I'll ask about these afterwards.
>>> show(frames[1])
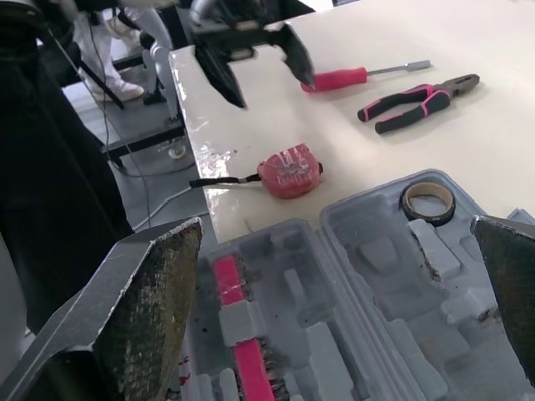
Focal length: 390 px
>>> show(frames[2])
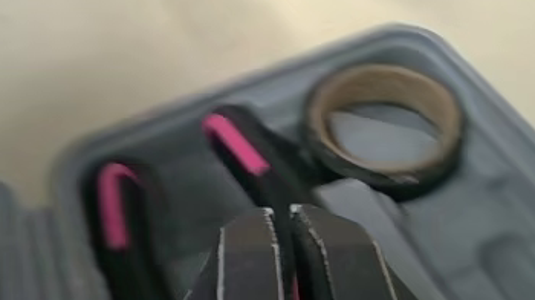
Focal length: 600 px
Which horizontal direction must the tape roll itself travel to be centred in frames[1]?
Left
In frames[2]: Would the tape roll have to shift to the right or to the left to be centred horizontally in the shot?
Left
